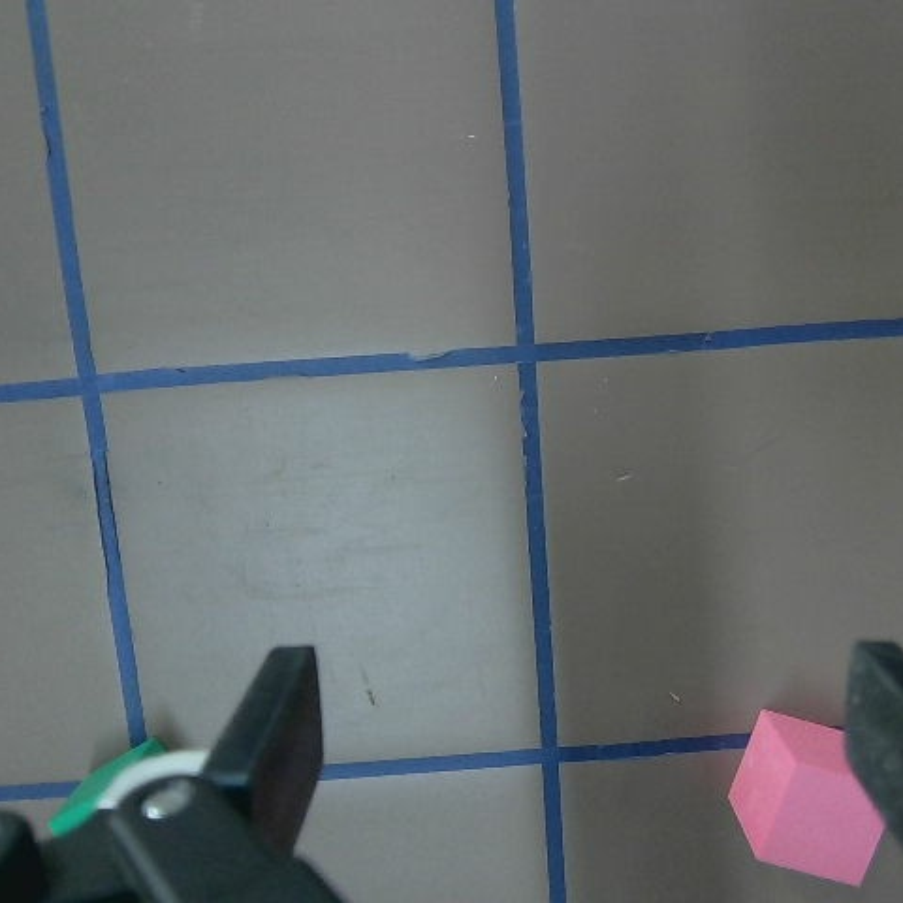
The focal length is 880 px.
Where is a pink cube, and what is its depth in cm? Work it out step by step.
Location: (798, 800)
Opposite edges: (790, 868), (829, 727)
Apparent size = sqrt((829 - 790)^2 + (868 - 727)^2) = 146 px
Physical size ≈ 8.1 cm
Distance = focal length * physical size / apparent size = 880 * 8.1 / 146 = 48.8 cm
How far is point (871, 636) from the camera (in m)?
0.508
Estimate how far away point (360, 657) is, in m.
0.502
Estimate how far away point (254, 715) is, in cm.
12.0
